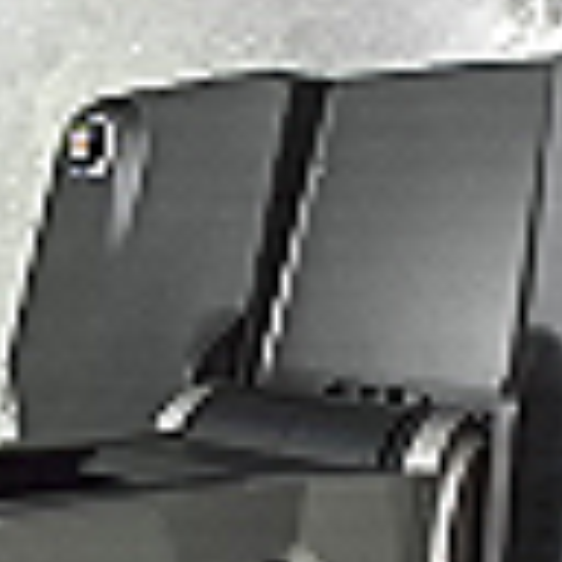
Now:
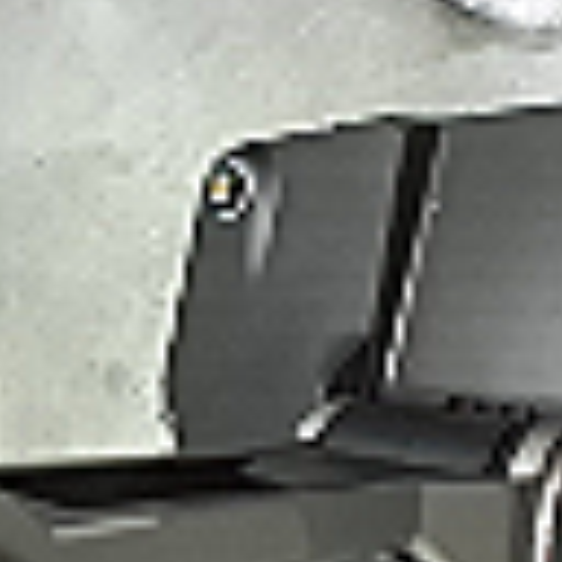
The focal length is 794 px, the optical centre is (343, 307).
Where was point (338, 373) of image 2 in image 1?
[207, 354]
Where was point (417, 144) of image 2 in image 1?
[303, 102]
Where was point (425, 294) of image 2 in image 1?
[309, 269]
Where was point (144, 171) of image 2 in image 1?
[0, 135]
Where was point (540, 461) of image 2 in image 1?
[435, 453]
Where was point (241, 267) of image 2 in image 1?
[102, 234]
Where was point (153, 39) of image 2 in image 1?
out of view
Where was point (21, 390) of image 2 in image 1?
out of view
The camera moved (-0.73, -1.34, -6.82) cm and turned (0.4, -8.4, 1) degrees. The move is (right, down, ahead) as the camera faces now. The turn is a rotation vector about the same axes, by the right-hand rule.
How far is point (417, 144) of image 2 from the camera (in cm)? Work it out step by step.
Same point in image 1: (303, 102)
Lens distortion: small
With the camera's turn undone = (303, 102) rotated by (-0.4, 8.4, -1) degrees = (416, 107)
Disparity in y = 107 - 144 = -37 px
Pixels from centre = 107 - 307 = -200 px
Depth = (focal length * move down - pixels from centre * move ahead) / disparity = (794 * (-1.34) - (-200) * (-6.82)) / (-37) = (-1063.96 - 1364) / (-37) = -2427.96 / (-37) = 65.6 cm
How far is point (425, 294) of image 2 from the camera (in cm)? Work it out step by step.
Same point in image 1: (309, 269)
Lens distortion: small
With the camera's turn undone = (309, 269) rotated by (-0.4, 8.4, -1) degrees = (425, 274)
Disparity in y = 274 - 294 = -20 px
Pixels from centre = 274 - 307 = -33 px
Depth = (focal length * move down - pixels from centre * move ahead) / disparity = (794 * (-1.34) - (-33) * (-6.82)) / (-20) = (-1063.96 - 225.06) / (-20) = -1289.02 / (-20) = 64.5 cm
